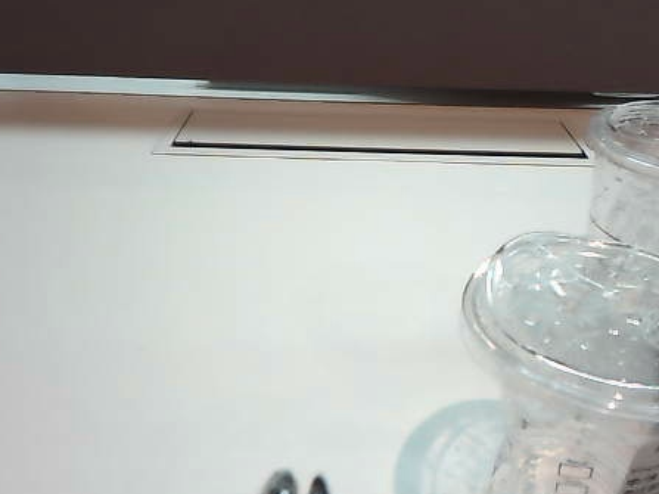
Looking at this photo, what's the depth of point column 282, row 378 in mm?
343

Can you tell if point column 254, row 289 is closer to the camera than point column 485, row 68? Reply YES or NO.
YES

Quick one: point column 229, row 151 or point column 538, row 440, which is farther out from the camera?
point column 229, row 151

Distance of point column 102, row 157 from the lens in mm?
579

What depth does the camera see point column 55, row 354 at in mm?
361

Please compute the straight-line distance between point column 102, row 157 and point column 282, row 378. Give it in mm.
322

